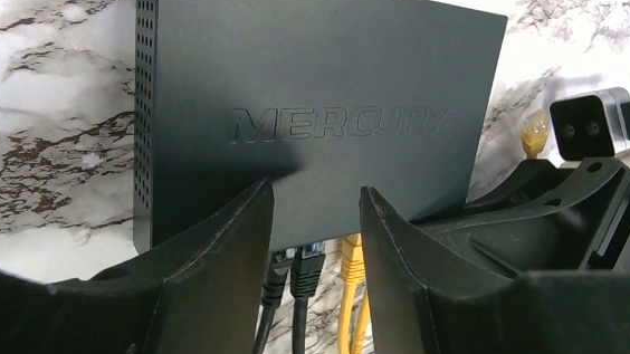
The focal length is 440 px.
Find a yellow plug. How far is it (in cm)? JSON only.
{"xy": [535, 132], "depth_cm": 26.0}
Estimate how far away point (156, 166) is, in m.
0.129
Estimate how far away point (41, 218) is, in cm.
13.8
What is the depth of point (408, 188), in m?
0.197
